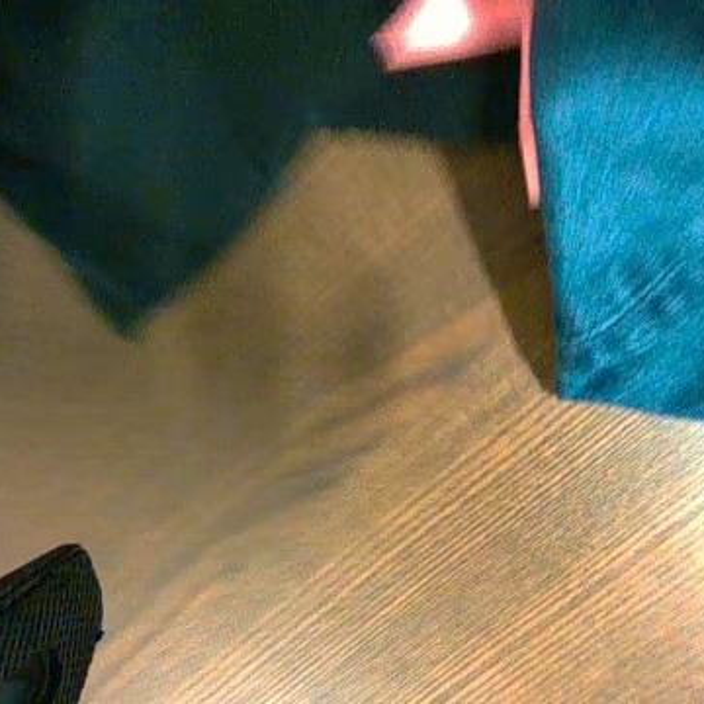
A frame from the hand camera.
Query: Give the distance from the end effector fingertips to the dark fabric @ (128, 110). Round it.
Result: 6 in.
